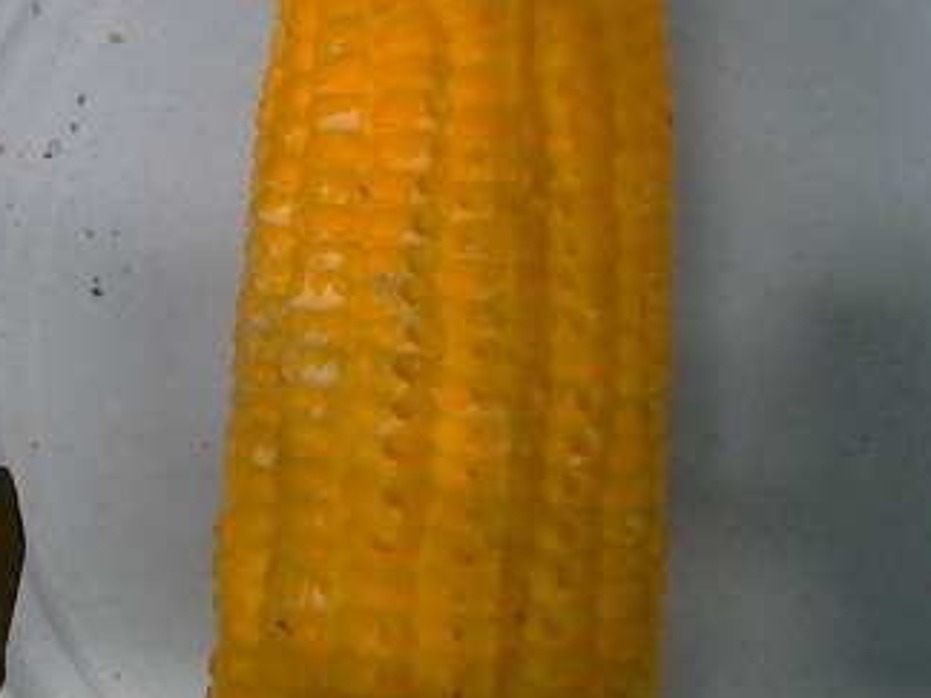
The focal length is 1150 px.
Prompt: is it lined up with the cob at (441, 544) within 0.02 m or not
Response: yes

